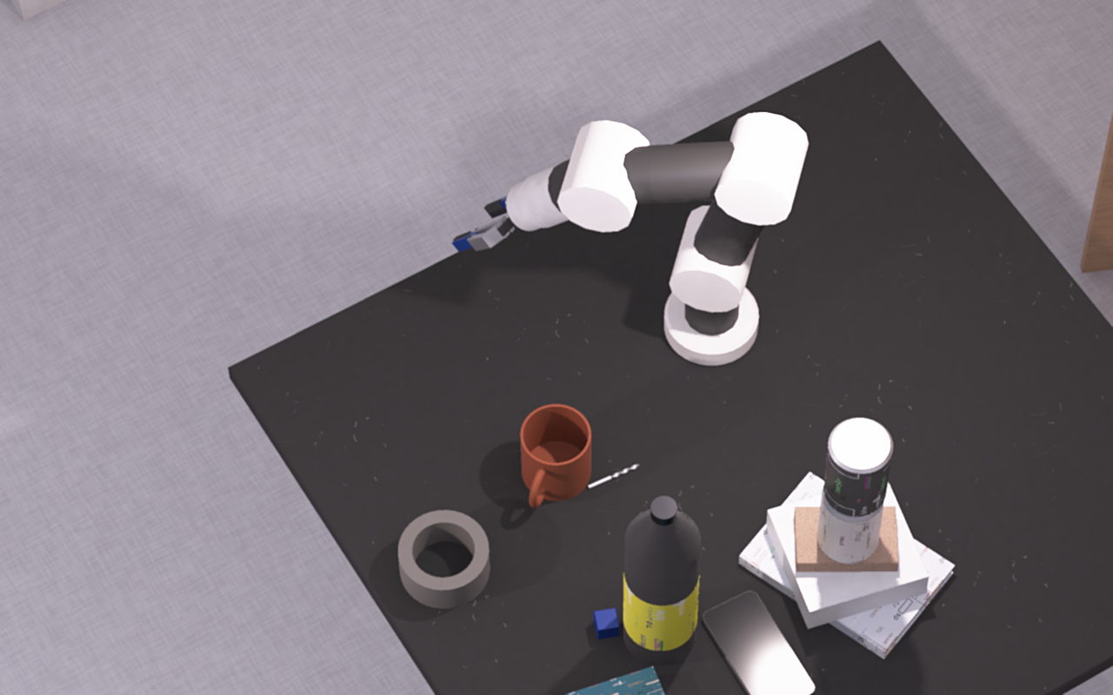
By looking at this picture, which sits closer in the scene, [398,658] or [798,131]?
[798,131]

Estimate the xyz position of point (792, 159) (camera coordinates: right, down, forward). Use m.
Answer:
(0.277, -0.221, 4.176)

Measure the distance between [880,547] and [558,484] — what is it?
0.404 meters

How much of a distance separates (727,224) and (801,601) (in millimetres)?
460

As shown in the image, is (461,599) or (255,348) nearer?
(461,599)

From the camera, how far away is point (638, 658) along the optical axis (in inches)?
168.36

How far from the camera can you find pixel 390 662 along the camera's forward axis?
199.58 inches

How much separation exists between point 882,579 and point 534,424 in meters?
0.470

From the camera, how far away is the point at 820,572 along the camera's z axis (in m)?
4.266

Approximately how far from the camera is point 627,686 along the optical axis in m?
4.237

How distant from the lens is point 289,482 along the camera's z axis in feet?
17.144

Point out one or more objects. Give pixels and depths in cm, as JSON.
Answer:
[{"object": "mug", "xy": [556, 453], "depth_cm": 442.5}, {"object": "phone", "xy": [756, 647], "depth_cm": 427.6}]

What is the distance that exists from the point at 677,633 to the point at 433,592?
0.994ft

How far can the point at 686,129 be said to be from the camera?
18.215ft

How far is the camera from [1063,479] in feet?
14.447

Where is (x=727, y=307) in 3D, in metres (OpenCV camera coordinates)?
(0.210, -0.049, 4.384)

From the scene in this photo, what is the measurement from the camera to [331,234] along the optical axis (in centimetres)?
545.4

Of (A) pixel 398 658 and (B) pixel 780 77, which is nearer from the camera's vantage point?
(A) pixel 398 658
